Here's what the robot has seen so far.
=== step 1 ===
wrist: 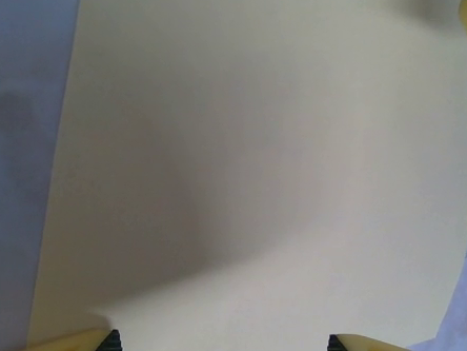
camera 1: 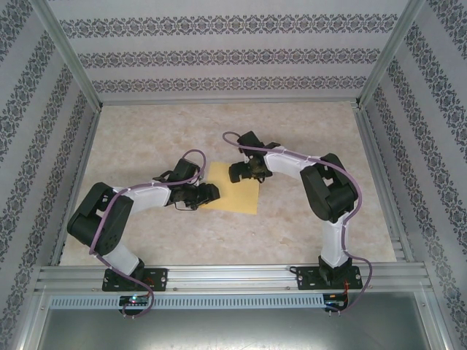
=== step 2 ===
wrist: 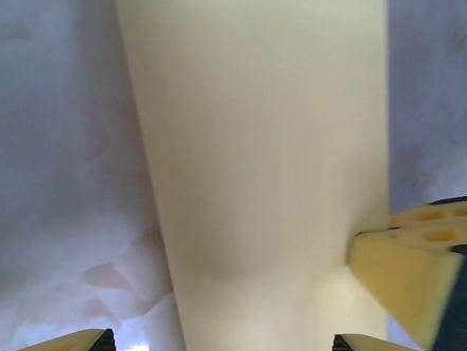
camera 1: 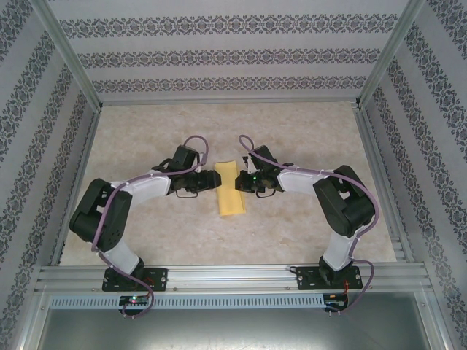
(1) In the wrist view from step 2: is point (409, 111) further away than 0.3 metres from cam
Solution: no
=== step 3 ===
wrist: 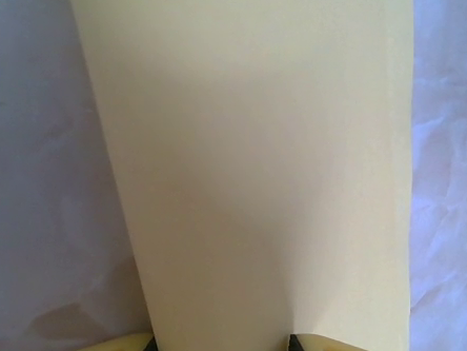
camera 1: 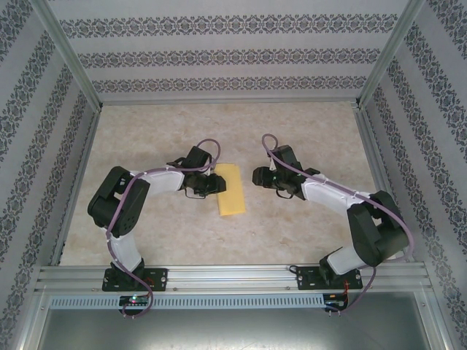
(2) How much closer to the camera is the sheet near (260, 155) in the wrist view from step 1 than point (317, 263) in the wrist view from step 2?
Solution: 0.040 metres
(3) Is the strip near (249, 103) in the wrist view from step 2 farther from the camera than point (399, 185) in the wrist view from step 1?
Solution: no
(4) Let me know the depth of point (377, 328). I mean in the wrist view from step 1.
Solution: 0.166 metres
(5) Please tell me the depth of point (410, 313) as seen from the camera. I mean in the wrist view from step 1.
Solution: 0.182 metres
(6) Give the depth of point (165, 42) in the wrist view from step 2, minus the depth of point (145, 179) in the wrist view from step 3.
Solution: 0.031 metres
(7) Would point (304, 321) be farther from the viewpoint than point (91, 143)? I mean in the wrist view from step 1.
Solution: yes
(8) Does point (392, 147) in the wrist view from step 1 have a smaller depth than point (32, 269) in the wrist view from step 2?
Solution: no
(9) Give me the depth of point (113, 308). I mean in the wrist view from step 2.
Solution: 0.122 metres
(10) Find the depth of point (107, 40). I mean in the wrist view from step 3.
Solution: 0.075 metres
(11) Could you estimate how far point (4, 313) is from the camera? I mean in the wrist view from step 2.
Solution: 0.104 metres
